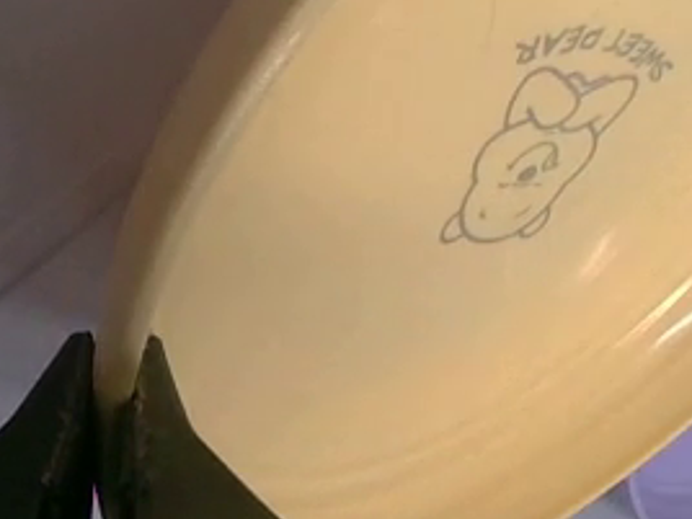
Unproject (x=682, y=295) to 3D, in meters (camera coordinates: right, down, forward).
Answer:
(0.073, 0.008, 0.241)

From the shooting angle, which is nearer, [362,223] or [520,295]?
[362,223]

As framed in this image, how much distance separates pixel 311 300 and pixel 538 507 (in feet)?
0.319

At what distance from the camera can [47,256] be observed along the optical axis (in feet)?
0.663

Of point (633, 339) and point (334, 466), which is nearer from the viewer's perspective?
point (334, 466)

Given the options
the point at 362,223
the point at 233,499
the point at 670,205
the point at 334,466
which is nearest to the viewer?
the point at 233,499

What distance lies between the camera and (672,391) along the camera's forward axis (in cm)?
24.7

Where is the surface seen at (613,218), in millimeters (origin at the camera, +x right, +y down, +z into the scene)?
(52, -8, 215)

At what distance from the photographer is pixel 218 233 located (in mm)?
142

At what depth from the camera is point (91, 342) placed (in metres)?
0.134

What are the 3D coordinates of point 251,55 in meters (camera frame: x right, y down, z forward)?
(-0.010, -0.020, 0.101)

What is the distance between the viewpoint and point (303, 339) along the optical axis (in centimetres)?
17.3

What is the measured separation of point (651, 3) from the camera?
0.577ft

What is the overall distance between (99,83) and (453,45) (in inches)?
3.13

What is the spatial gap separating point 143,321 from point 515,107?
0.264 ft

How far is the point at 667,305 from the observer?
24.1 centimetres

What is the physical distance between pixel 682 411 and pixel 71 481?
0.622 ft

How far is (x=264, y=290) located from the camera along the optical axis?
0.515 feet

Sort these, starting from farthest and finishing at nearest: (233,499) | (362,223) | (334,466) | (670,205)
1. (670,205)
2. (334,466)
3. (362,223)
4. (233,499)

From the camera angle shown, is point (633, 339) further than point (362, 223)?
Yes

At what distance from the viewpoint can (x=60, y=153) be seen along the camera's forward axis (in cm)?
19.7

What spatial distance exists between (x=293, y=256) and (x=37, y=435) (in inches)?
2.59

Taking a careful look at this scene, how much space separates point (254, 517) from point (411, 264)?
102 millimetres
